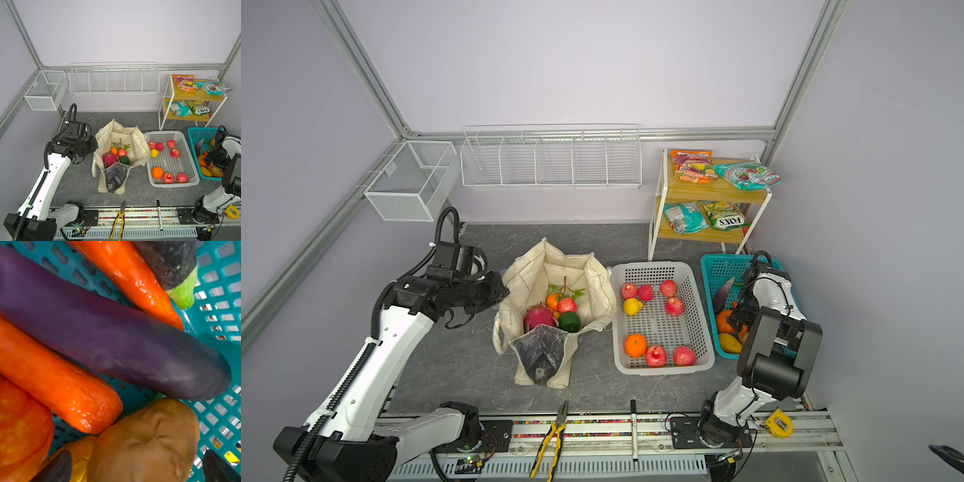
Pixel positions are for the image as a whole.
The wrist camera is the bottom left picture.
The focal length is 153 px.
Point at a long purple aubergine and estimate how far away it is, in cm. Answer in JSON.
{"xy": [94, 334], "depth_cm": 7.8}
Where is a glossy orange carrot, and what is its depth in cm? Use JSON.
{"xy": [11, 353], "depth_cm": 7.9}
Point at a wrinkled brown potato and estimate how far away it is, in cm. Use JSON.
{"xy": [143, 460], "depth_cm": 7.5}
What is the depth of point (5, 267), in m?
0.066
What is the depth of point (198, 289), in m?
0.111
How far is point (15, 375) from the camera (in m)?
0.081
